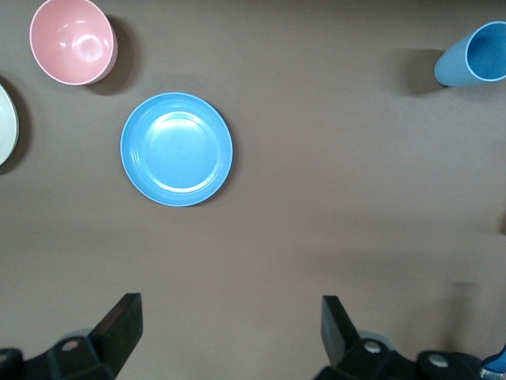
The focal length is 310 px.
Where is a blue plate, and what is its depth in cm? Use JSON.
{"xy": [176, 142], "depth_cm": 54.6}
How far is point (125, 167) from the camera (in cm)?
54.0
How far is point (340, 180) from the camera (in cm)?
54.9
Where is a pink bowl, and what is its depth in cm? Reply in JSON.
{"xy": [73, 39], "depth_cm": 51.9}
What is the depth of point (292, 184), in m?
0.554
